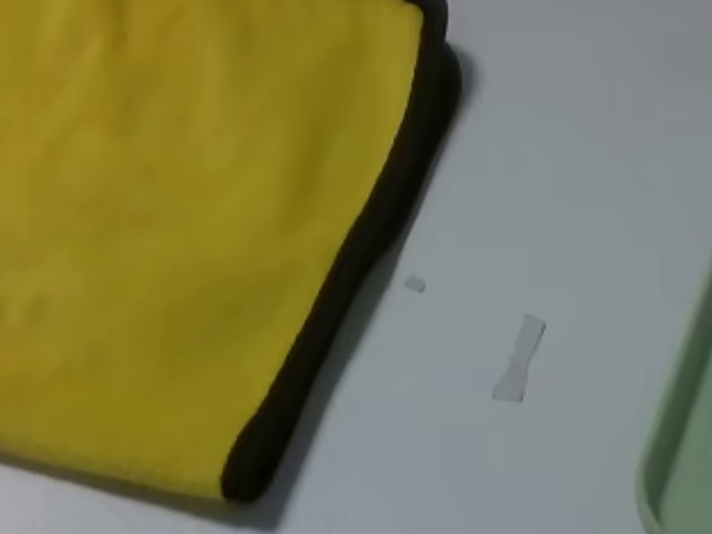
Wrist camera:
What's the depth to the spot at (87, 10), in meters? Tell me briefly.
Estimated at 0.575 m.
camera to the spot at (342, 85) distance pls
Report lengths in meters. Tell me briefly.
Close to 0.541 m.
Looking at this photo, is the spot at (446, 448) or the spot at (417, 46) farther from where the picture was taken? Tell me briefly.
The spot at (417, 46) is farther.
Distance of the spot at (603, 87) from camera < 0.36 m? Yes or no?
No
What's the depth of the spot at (305, 26) in this frame, in meters? Tell me briefly.
Maybe 0.564 m.
